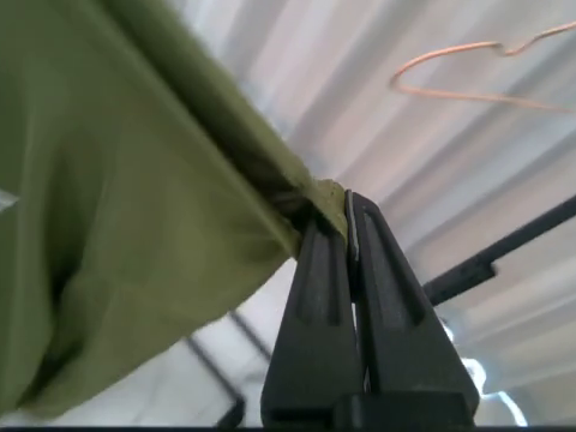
### Guess how far the spot at column 498, row 151 is from the lens. (Unit: millimetres)
1093 millimeters

### Is the camera closer to the spot at column 444, row 250 than to the spot at column 237, row 333?
No

### From where the camera stands, is the spot at column 221, row 381 or the spot at column 514, row 348 closer?
The spot at column 221, row 381

### How far does the spot at column 497, row 59 lie from the point of view of this shot? (Unit: millimetres)
1009 millimeters

### What is the depth value of the spot at column 450, row 193? (Unit: millimetres)
1236 millimeters

### Estimate, in the real 3D scene, the distance from the spot at column 514, row 348 to the spot at column 237, row 333. (Unit: millimetres)
1014 millimeters

### What's the as-the-crow-flies distance from the spot at column 444, row 250 to the spot at column 498, row 151? (Unit: millimetres)
415 millimeters

